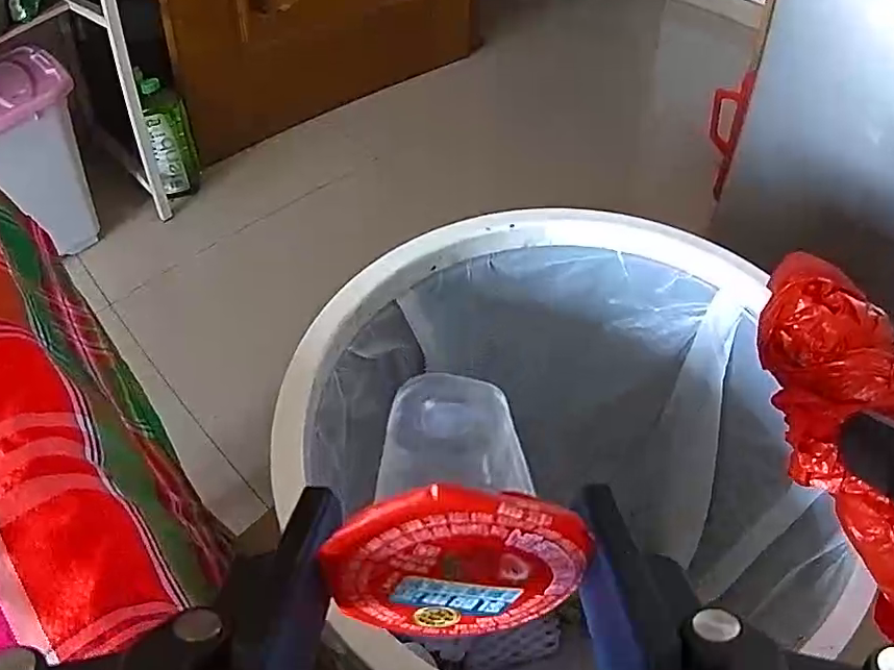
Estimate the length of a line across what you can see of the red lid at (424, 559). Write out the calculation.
True span ≈ 4.2 cm
Edge pixels: (321, 559), (587, 559)
Span in pixels = 587 − 321 = 266 px
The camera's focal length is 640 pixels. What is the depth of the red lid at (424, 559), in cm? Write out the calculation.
Depth = focal length × true span / span in pixels = 640 × 4.2 / 266 = 10.1 cm
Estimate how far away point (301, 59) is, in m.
1.200
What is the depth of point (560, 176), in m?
1.201
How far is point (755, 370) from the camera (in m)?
0.289
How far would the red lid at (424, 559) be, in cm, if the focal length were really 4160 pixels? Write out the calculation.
Depth = focal length × true span / span in pixels = 4160 × 4.2 / 266 = 65.7 cm
